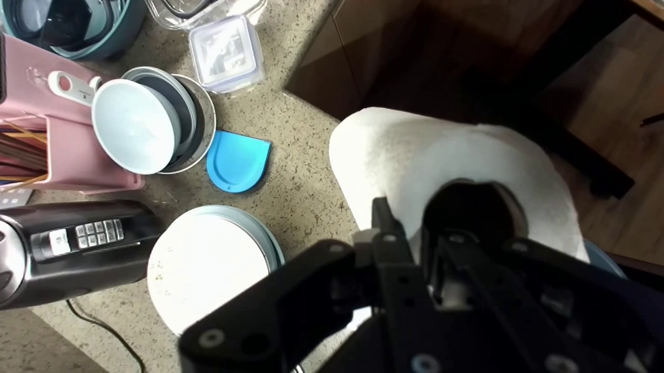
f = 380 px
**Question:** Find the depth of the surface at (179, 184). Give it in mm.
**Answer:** 693 mm

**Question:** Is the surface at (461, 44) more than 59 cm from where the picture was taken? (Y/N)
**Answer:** Y

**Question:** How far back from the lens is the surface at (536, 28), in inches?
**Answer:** 55.0 in

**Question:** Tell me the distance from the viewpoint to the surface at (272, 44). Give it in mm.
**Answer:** 674 mm

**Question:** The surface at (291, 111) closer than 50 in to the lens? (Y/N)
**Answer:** Y

